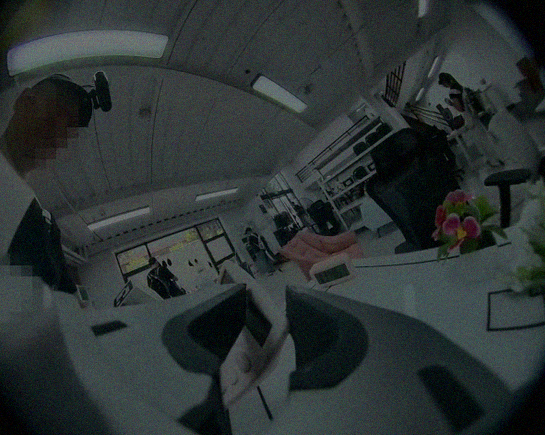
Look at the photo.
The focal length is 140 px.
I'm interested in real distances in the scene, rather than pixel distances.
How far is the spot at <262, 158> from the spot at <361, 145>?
2.31 m
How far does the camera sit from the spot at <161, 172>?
1.96 m
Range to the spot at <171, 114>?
1.24 m
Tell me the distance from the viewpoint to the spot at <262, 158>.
3.47 m
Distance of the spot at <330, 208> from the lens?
2.81 m
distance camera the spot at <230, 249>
4.66 m
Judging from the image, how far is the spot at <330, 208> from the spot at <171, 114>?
3.10 m
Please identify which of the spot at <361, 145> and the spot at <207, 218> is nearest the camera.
The spot at <361, 145>
